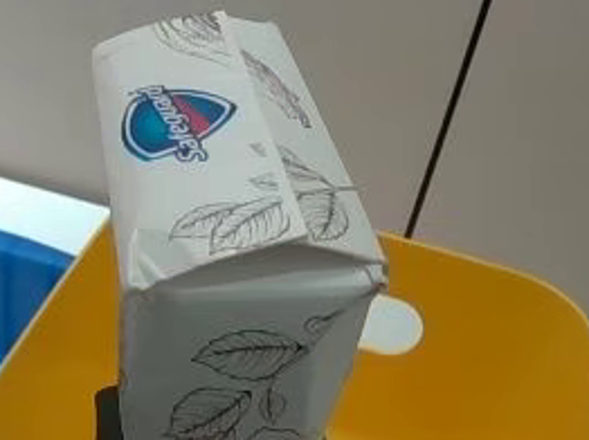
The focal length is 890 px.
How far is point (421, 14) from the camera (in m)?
0.464
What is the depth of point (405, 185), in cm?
52.9
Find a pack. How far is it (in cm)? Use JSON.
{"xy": [230, 319], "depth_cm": 11.3}
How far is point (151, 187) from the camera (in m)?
0.119
